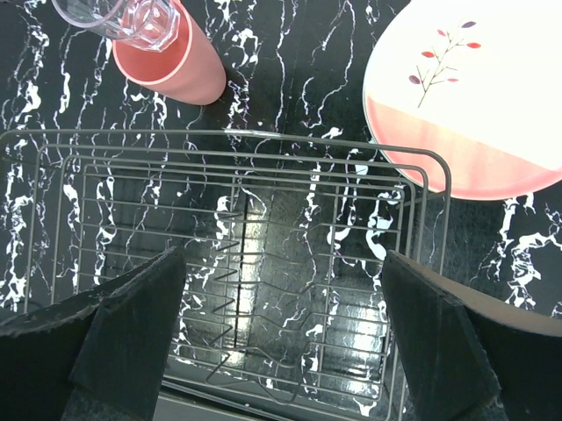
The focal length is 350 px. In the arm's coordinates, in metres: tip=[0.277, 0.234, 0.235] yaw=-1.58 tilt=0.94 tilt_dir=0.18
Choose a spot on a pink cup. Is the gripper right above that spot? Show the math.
Pink cup: at (186, 72)
Spot straight below the gripper: (337, 241)
Gap right in the image ~ -0.116 m
Gap up in the image ~ 0.152 m
Image right, in the arm's axes = (cos(yaw), sin(yaw)) = (cos(-1.58), sin(-1.58)) = (-0.009, -1.000)
Image up, in the arm's axes = (-sin(yaw), cos(yaw)) = (1.000, -0.009)
Move = gap right * image right + gap up * image up = -0.116 * (-0.009, -1.000) + 0.152 * (1.000, -0.009) = (0.153, 0.115) m
Target = tip + move = (0.277, 0.234) + (0.153, 0.115) = (0.430, 0.349) m
Length of the move = sqrt(0.153**2 + 0.115**2) = 0.191 m
Lined up (within 0.02 m)? 0.191 >= 0.02, so no
